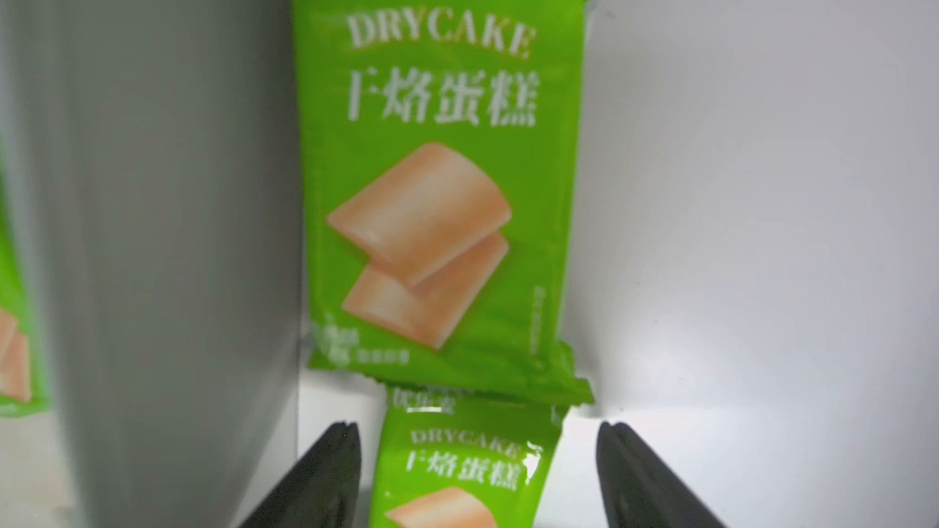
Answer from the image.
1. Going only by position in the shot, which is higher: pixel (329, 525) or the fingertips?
the fingertips
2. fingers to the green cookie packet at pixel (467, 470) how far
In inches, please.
0.4 inches
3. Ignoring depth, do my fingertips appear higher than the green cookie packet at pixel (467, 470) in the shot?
yes
